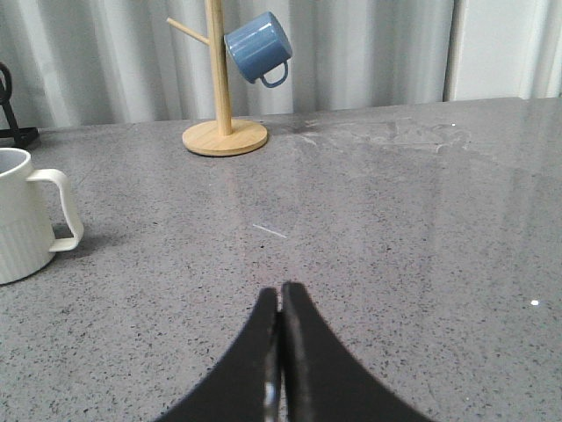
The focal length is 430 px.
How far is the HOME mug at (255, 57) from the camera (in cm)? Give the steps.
Real size ≈ 7.7 cm
Endpoints: (238, 68), (287, 39)
Size in the image = √((287 - 238)² + (68 - 39)²) = 57 px
Depth = focal length × real size / size in the image = 430 × 7.7 / 57 = 58.1 cm
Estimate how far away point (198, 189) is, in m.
0.51
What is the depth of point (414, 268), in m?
0.35
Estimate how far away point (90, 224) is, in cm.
44.5
